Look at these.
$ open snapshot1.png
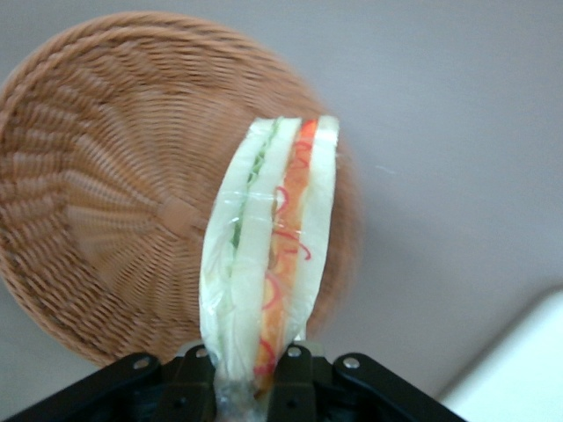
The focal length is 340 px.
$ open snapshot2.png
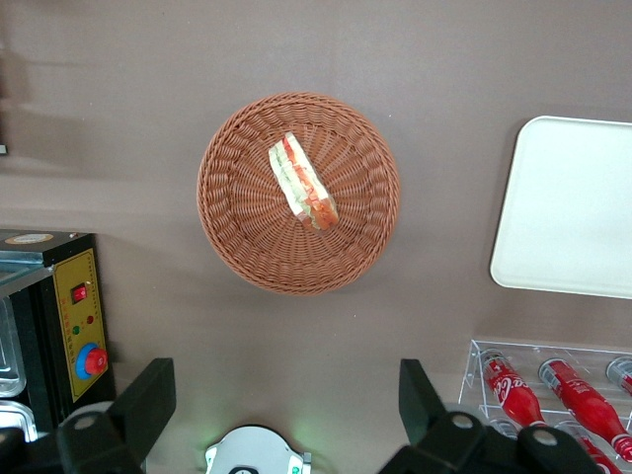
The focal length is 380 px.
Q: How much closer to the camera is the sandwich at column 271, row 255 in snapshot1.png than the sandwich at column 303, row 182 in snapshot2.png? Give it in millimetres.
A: 378 millimeters
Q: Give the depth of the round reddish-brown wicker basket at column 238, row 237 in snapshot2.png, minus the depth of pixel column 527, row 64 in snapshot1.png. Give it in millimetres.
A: 346 millimeters
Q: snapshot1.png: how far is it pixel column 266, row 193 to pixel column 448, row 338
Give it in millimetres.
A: 283 millimeters
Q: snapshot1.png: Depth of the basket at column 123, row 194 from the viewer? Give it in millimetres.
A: 301 millimeters
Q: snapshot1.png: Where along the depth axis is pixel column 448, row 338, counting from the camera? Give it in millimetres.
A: 326 millimeters
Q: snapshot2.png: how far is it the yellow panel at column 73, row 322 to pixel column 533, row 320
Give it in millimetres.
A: 746 millimeters
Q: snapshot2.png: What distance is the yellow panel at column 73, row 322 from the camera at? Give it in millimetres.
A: 596 millimeters
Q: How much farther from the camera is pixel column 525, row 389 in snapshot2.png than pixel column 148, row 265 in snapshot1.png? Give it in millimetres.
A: 241 millimeters
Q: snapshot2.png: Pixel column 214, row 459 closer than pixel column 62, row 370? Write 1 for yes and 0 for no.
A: 0
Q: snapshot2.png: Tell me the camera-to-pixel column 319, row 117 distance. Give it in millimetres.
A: 549 millimeters
